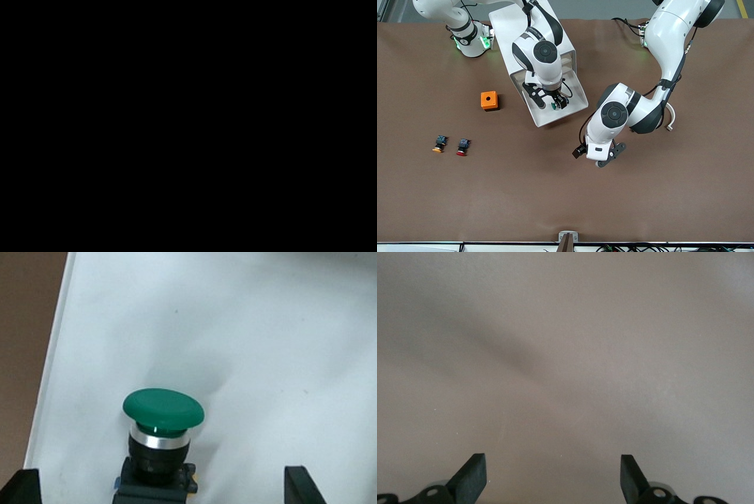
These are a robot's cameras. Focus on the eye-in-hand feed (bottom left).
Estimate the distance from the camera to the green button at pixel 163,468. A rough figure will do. ~19 cm
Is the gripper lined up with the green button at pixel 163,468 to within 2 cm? yes
